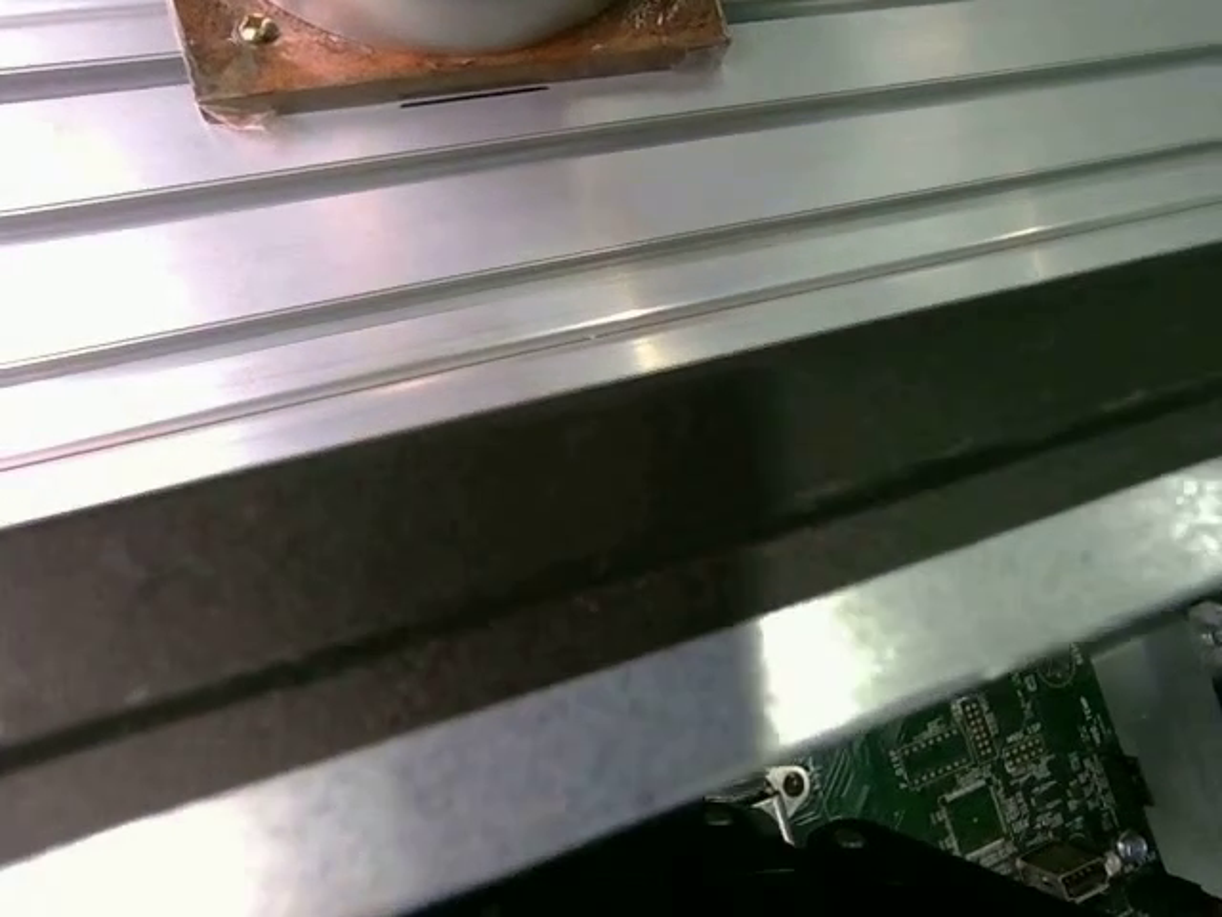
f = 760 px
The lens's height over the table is 19.8 centimetres.
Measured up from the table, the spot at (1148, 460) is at 16.5 centimetres.
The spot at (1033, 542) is 16.5 centimetres above the table.
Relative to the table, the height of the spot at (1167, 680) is 0.0 centimetres.
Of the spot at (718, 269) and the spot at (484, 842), the spot at (718, 269) is lower.
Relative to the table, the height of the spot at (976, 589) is 16.5 centimetres.
